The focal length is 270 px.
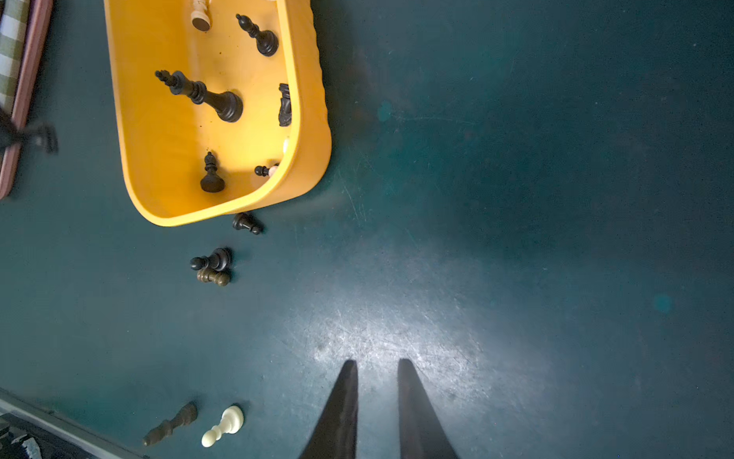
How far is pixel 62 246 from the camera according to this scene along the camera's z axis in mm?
360

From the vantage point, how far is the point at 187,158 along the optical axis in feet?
0.831

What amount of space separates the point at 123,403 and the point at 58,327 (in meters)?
0.152

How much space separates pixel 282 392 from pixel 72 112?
17.38 inches

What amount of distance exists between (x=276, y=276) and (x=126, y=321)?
0.223 meters

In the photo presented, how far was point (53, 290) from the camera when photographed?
36.6 cm

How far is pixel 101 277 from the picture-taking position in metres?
0.332

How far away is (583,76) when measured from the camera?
170 mm

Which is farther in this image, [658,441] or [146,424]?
[146,424]

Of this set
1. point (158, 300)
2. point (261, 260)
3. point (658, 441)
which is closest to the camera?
point (658, 441)

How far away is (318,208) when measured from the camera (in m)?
0.233

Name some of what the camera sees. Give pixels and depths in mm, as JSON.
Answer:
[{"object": "box", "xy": [148, 117], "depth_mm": 229}]

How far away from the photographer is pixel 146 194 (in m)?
0.213

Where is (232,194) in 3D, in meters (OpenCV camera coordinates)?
(-0.130, -0.031, 0.256)

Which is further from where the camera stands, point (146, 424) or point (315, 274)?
point (146, 424)

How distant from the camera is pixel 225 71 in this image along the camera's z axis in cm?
25.9

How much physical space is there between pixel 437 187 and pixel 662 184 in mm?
131

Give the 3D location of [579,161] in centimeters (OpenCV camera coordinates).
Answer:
(13.7, -4.1, 17.1)
